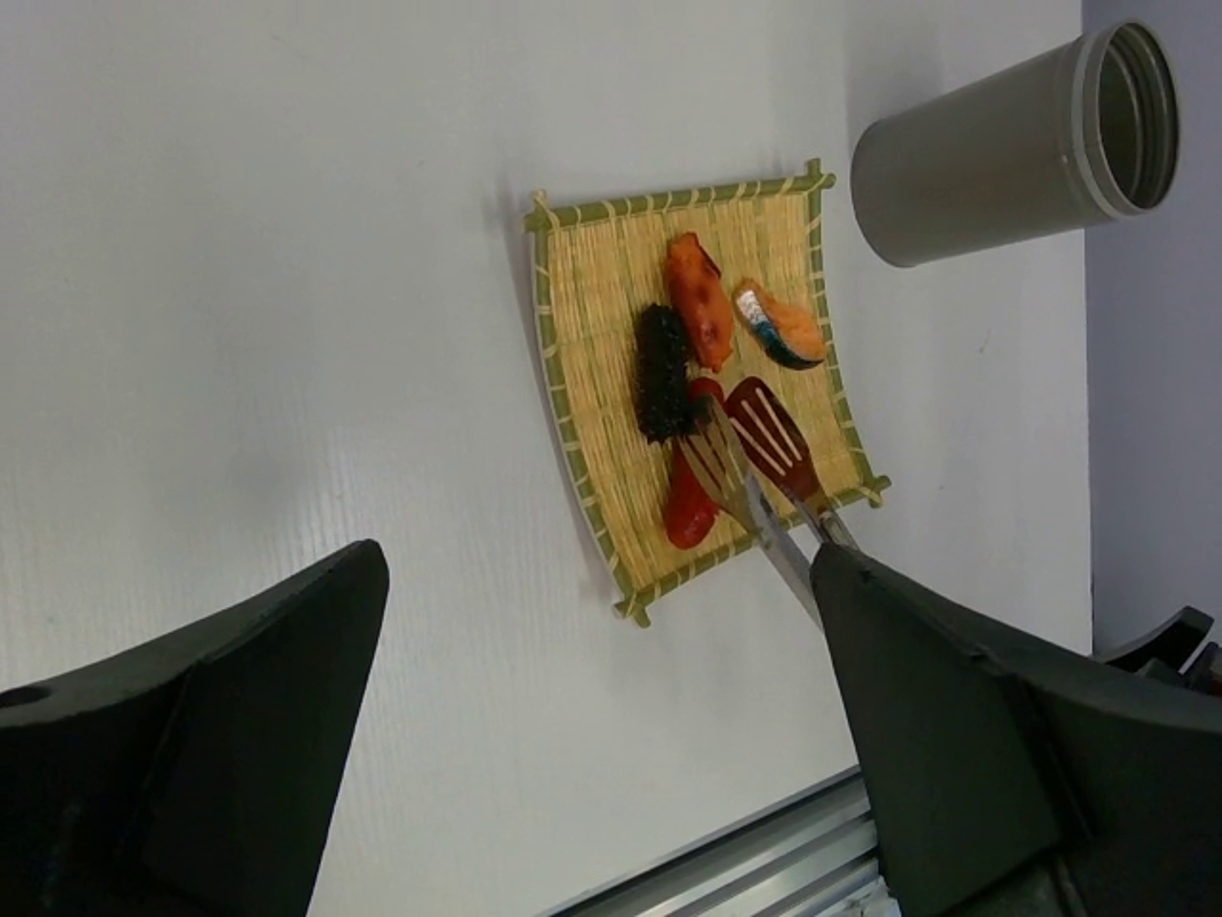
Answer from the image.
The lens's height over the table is 34.0 centimetres.
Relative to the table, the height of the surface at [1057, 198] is 12.6 centimetres.
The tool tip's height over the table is 21.5 centimetres.
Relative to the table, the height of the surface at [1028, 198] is 11.1 centimetres.
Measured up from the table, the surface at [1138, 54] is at 14.5 centimetres.
